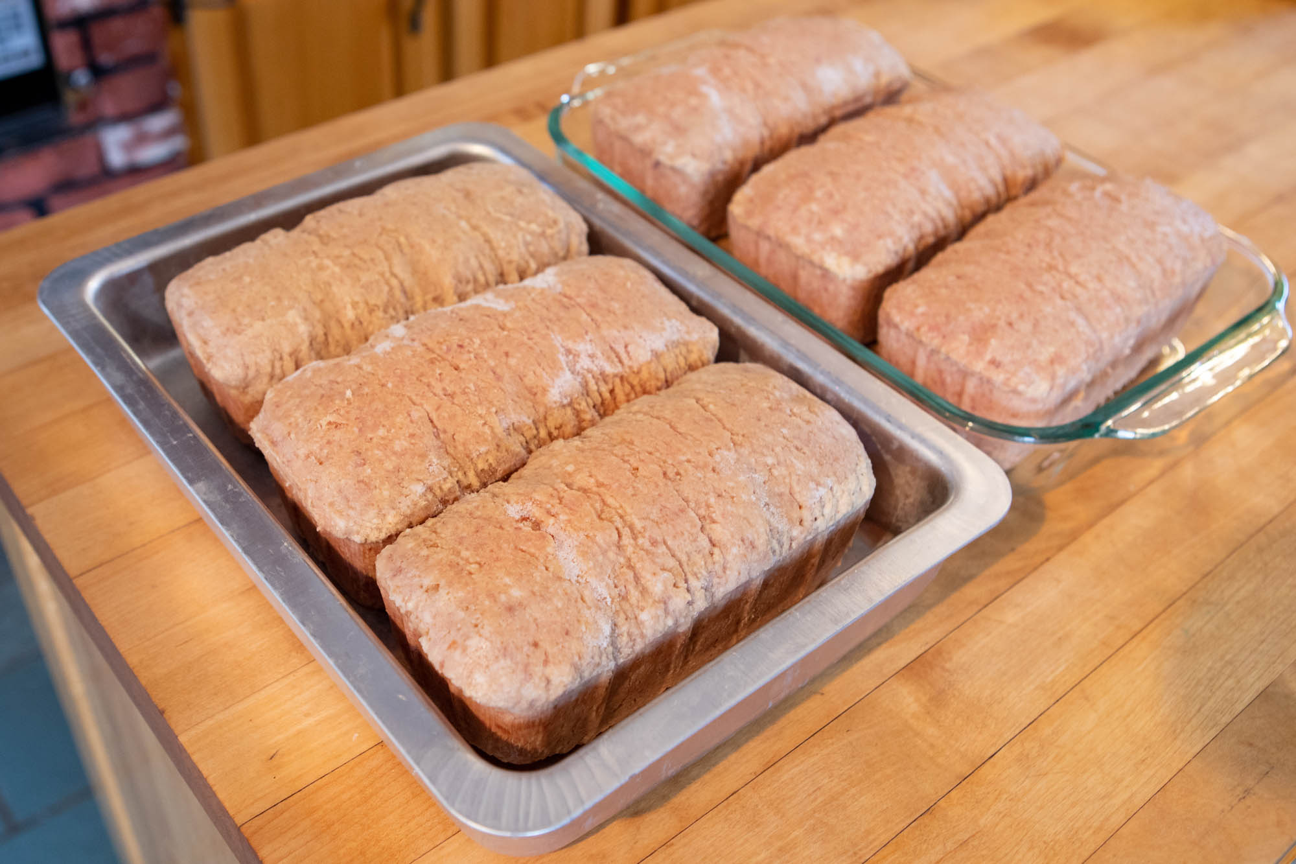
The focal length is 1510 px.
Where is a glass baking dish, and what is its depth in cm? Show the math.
Position in the image: (1134, 410)
Opposite edges: (553, 140), (1238, 384)
Apparent size = sqrt((1238 - 553)**2 + (384 - 140)**2) = 727 px
Physical size ~ 30.8 cm
Distance = focal length * physical size / apparent size = 1510 * 30.8 / 727 = 64.0 cm
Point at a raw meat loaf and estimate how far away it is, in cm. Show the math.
Position in the image: (623, 558)
Opposite edges: (417, 675), (849, 426)
Apparent size = sqrt((849 - 417)**2 + (675 - 426)**2) = 499 px
Physical size ~ 17.0 cm
Distance = focal length * physical size / apparent size = 1510 * 17.0 / 499 = 51.4 cm
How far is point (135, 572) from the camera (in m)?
0.571
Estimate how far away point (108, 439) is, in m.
0.621
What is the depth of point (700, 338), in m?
0.604
